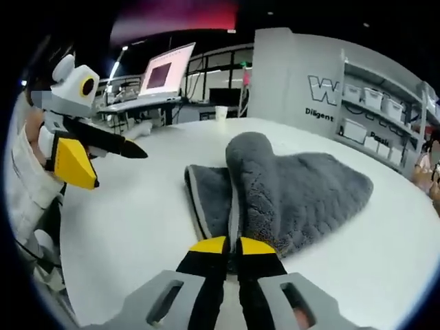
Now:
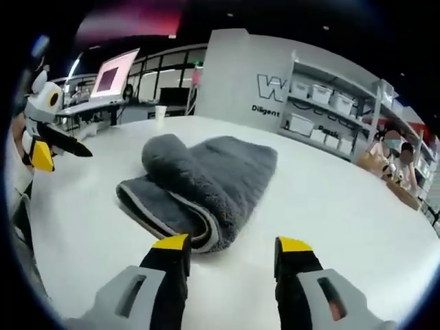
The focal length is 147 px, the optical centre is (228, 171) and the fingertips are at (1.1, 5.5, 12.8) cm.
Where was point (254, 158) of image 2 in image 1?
[344, 184]
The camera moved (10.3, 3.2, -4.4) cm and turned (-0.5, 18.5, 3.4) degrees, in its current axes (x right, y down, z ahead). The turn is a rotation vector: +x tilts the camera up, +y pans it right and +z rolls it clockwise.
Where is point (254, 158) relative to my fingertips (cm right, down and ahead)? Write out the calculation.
Same point in image 1: (344, 184)
Lens distortion: too large to triangulate
Estimated depth ≈ 33.4 cm
Right of the camera ≈ 6.1 cm
Down from the camera ≈ -3.0 cm
From the fingertips = (right, down, depth) − fingertips = (6.1, -3.0, 33.4) − (1.1, 5.5, 12.8) = (5.0, -8.5, 20.6) cm
Would the fingertips close on that exact spot? no
